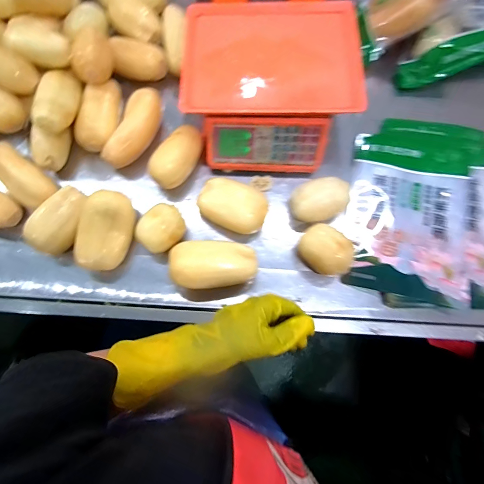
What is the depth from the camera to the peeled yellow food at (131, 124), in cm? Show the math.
Opposite edges: (156, 89), (115, 168)
True span parallel to the image plane: about 17.3 cm
Span in pixels = sqrt((156 - 115)^2 + (168 - 89)^2) = 89 px
Focal length: about 310 px
Depth = focal length * true span / span in pixels = 310 * 17.3 / 89 = 60.3 cm
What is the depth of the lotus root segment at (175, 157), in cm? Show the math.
Opposite edges: (154, 180), (201, 133)
True span parallel to the image plane: about 12.6 cm
Span in pixels = sqrt((201 - 154)^2 + (180 - 133)^2) = 66 px
Depth = focal length * true span / span in pixels = 310 * 12.6 / 66 = 59.2 cm
